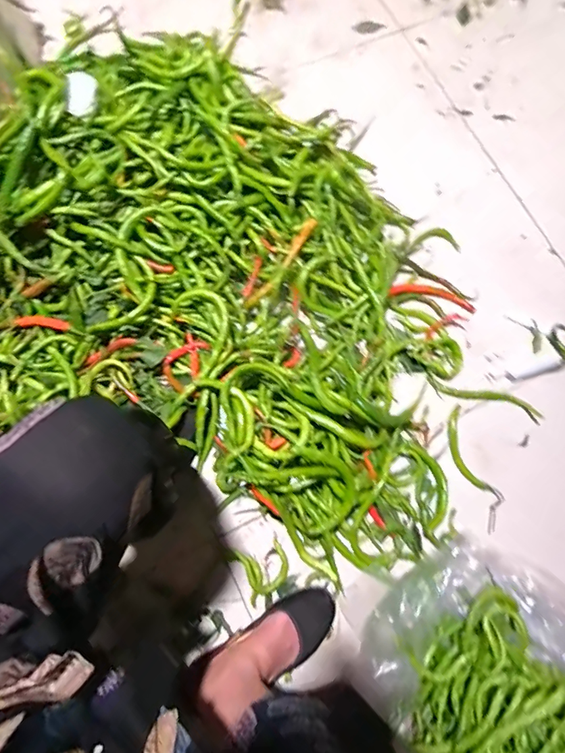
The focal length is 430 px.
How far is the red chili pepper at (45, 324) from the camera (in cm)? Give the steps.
Edge pixels: (13, 322), (70, 327)
Actual span ≈ 9.4 cm
Span in pixels = √((70 - 13)² + (327 - 322)²) = 57 px
Distance = focal length × actual span / span in pixels = 430 × 9.4 / 57 = 70.9 cm
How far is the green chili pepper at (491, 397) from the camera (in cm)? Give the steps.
Edge pixels: (427, 380), (541, 415)
Actual span ≈ 20.6 cm
Span in pixels = √((541 - 427)² + (415 - 380)²) = 119 px
Distance = focal length × actual span / span in pixels = 430 × 20.6 / 119 = 74.4 cm
